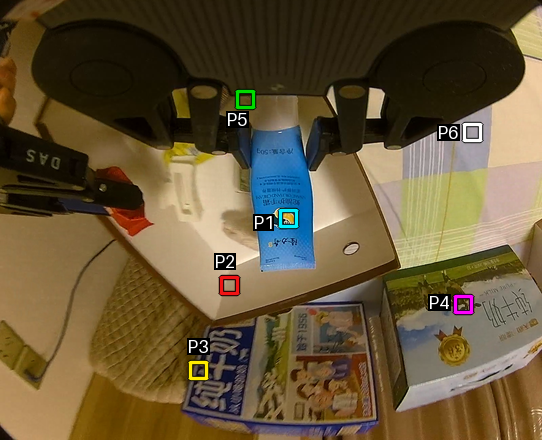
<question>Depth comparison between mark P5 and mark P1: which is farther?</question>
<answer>Mark P5</answer>
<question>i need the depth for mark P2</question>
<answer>~354 mm</answer>
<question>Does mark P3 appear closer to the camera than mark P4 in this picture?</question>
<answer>No</answer>
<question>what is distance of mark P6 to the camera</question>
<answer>~235 mm</answer>
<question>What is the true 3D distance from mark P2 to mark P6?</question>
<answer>~398 mm</answer>
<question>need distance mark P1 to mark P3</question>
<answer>~307 mm</answer>
